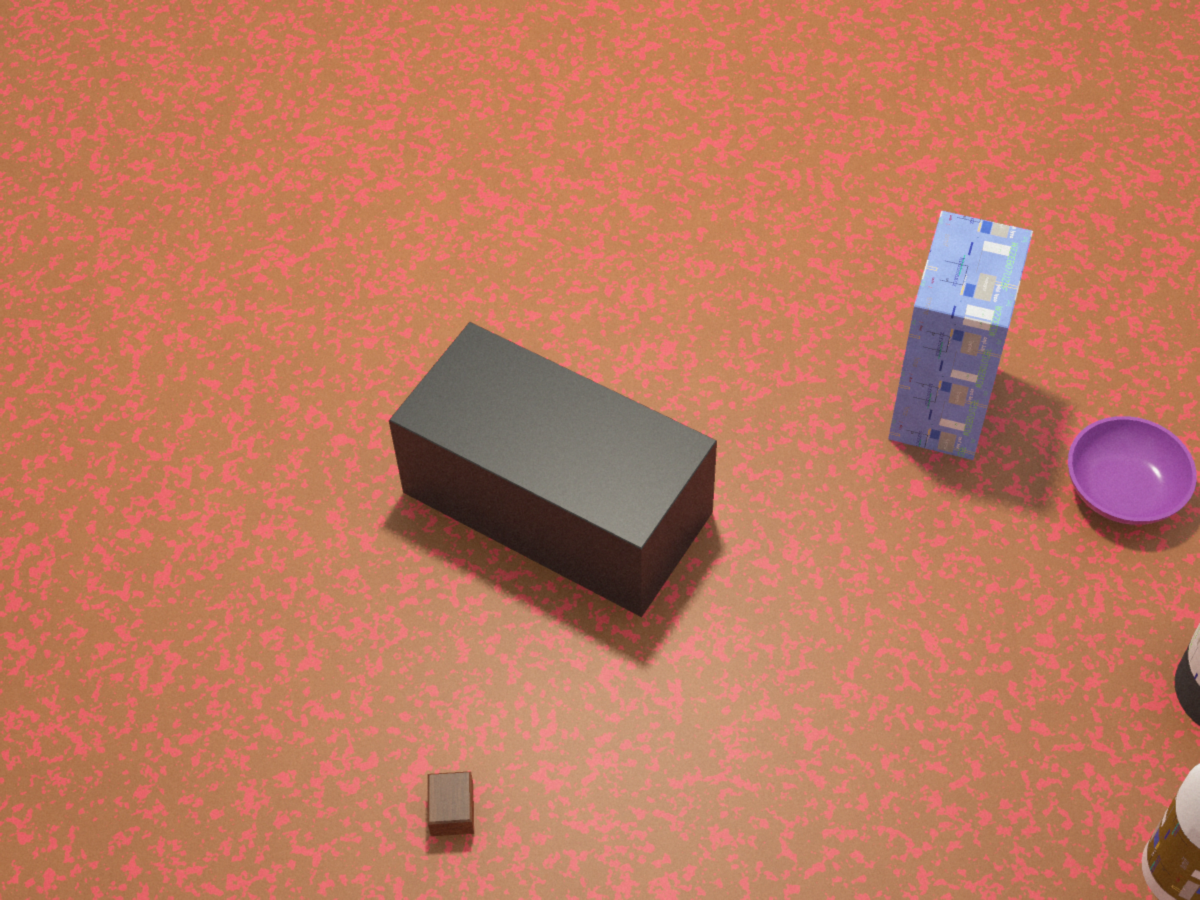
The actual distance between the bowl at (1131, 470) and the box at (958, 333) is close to 0.7 feet.
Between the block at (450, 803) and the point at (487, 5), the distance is 2.6 feet.
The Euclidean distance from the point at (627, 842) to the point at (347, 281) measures 1.8 feet.
